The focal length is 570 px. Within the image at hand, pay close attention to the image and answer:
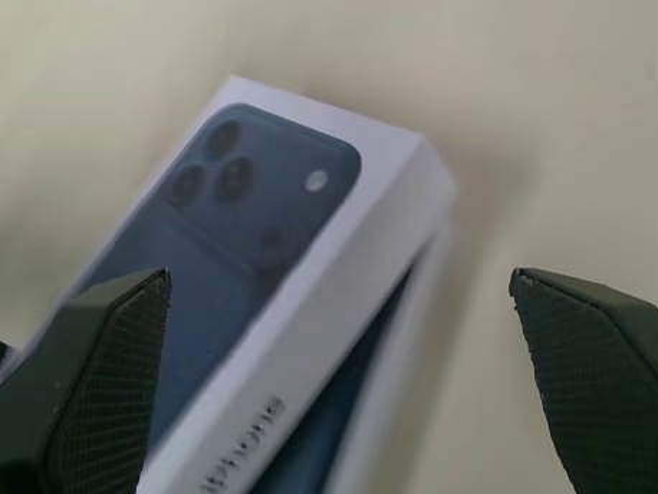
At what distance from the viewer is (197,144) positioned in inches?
7.19

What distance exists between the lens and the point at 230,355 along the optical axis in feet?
0.459

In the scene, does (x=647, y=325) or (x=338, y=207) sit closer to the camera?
(x=647, y=325)

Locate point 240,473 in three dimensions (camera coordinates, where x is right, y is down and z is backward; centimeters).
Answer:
(-2.3, 5.8, -14.4)

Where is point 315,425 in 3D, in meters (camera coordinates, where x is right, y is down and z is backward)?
(-0.004, 0.047, -0.149)

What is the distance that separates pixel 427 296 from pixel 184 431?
0.072m

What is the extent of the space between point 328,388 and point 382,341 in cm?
1.9

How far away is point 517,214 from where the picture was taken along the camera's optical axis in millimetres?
158

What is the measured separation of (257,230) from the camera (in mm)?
155

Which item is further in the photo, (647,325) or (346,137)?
(346,137)

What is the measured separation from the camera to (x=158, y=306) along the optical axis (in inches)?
3.64

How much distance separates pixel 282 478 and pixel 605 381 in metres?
0.095

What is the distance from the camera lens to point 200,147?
0.595 feet

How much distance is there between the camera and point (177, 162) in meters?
0.183

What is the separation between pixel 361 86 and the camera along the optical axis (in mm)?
196

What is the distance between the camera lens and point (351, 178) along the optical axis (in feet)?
0.488

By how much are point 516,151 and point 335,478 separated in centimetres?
10.3

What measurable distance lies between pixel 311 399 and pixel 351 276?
3.5cm

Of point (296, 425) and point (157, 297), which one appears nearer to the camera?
point (157, 297)

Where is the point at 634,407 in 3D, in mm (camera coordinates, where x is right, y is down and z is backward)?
(37, 19, -71)

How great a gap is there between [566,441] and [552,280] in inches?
0.96
